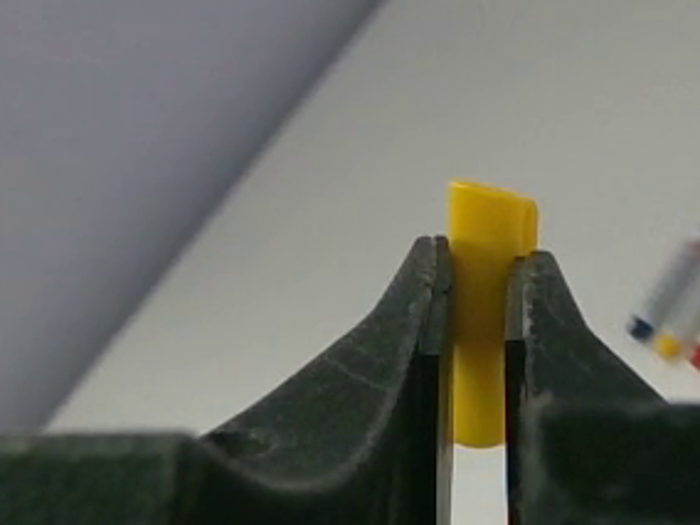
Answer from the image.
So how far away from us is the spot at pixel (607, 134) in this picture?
About 548 mm from the camera.
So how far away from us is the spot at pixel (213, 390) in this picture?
About 655 mm from the camera.
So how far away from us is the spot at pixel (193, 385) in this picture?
About 676 mm from the camera.
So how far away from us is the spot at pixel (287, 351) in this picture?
About 628 mm from the camera.
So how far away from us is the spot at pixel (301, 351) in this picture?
About 617 mm from the camera.
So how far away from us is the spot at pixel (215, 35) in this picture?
About 855 mm from the camera.
